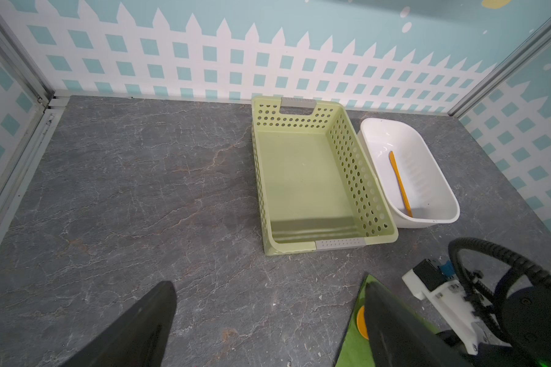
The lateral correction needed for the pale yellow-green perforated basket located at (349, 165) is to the right.
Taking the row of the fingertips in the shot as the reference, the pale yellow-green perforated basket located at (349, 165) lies above it.
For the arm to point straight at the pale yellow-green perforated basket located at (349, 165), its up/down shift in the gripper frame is 88 millimeters down.
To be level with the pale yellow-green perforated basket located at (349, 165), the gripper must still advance 338 millimeters.
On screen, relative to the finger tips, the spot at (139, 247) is higher.
